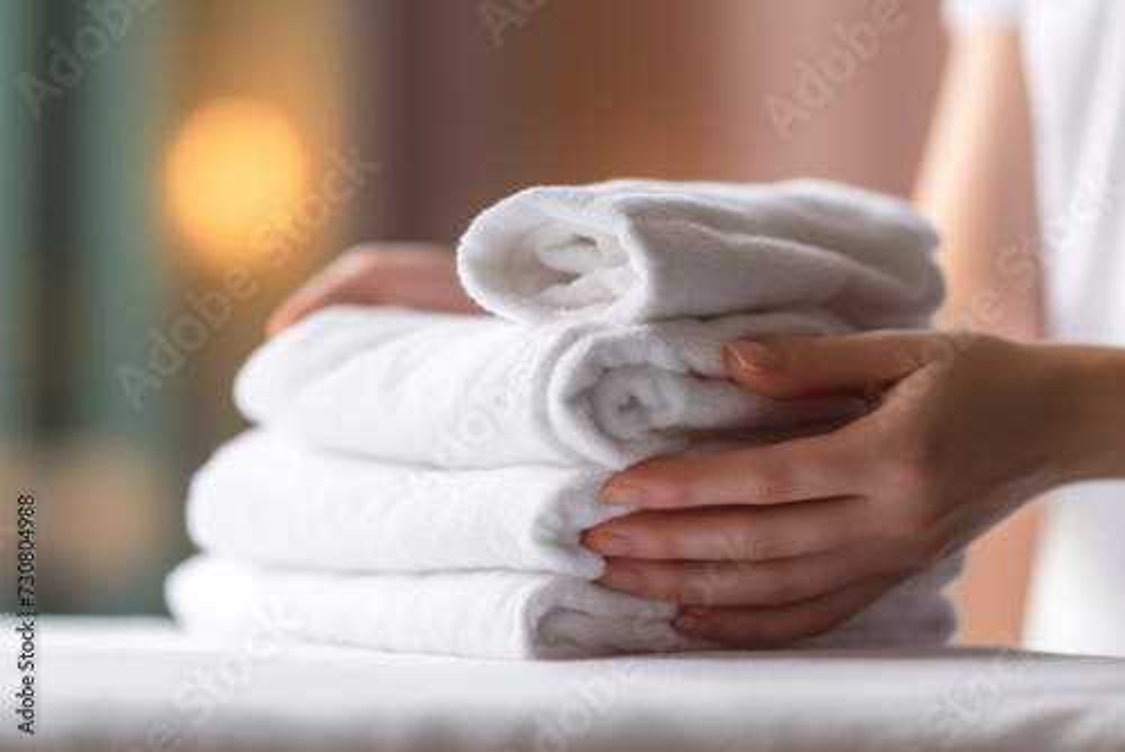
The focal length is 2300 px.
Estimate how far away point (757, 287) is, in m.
0.833
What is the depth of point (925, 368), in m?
0.810
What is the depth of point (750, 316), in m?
0.839
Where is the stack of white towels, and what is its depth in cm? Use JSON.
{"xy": [538, 417], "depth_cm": 79.6}
